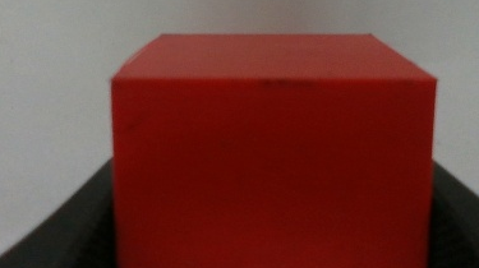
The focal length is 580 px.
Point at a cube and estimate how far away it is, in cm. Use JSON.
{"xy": [271, 166], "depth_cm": 9.1}
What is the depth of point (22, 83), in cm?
16.3
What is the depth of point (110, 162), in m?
0.117
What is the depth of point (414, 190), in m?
0.097
